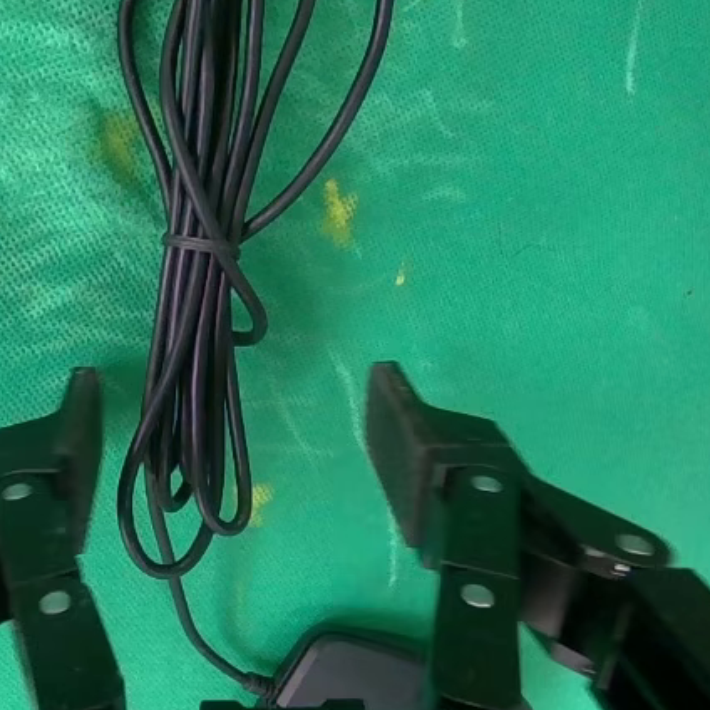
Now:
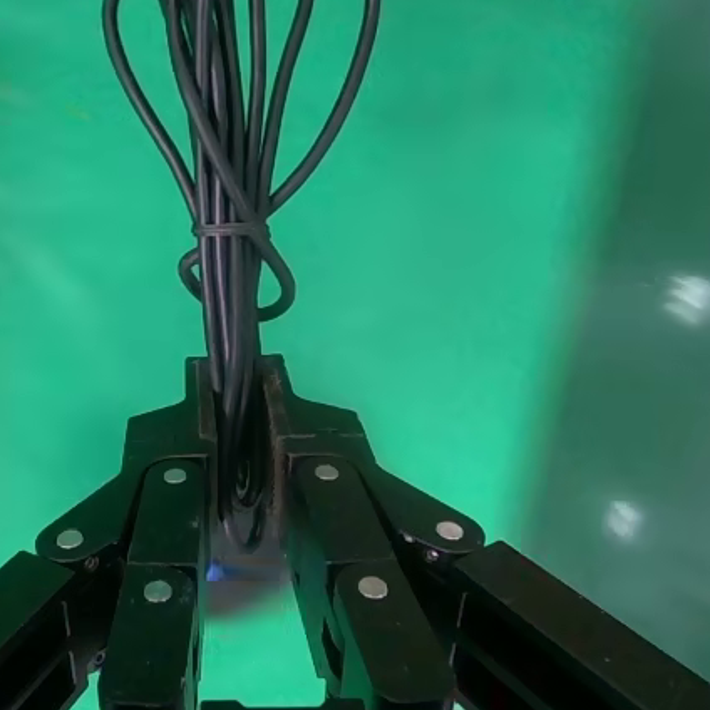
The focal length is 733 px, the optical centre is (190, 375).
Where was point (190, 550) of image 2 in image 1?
on the gripper
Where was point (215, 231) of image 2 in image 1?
moved
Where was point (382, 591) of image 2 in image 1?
on the gripper
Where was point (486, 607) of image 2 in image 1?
on the gripper
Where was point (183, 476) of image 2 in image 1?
on the gripper
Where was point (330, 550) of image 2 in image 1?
on the gripper
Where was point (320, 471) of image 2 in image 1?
on the gripper
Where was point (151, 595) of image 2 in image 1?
on the gripper
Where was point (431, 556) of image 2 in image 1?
on the gripper
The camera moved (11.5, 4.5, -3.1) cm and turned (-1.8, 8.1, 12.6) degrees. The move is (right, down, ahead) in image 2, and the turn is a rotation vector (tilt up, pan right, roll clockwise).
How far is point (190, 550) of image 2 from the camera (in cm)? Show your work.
In image 1: it moves with the camera, so can't triangulate
Estimated depth ≈ 9.6 cm
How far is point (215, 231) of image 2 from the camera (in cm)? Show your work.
In image 1: it moved, so can't triangulate
Estimated depth ≈ 13.0 cm
